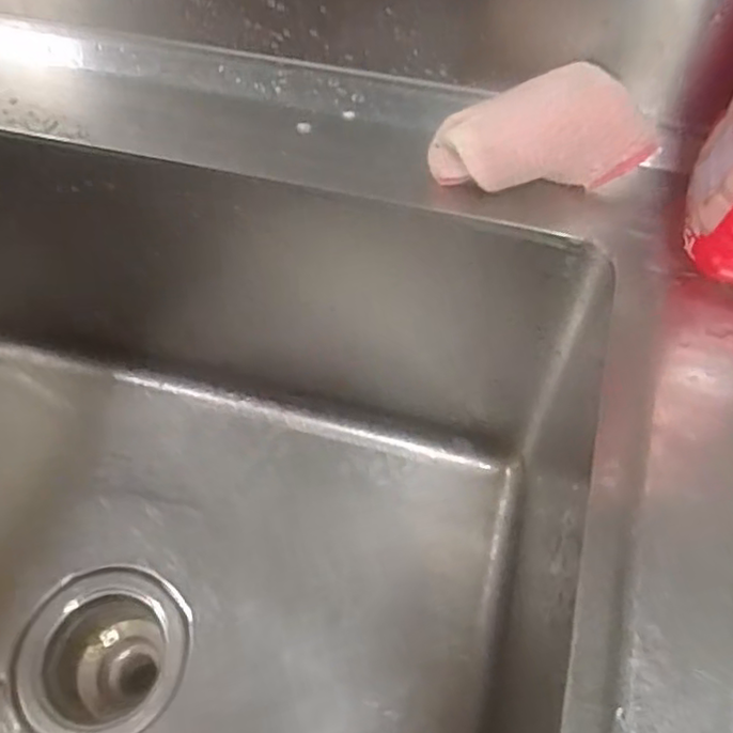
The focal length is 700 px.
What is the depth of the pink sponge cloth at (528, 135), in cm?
32.1
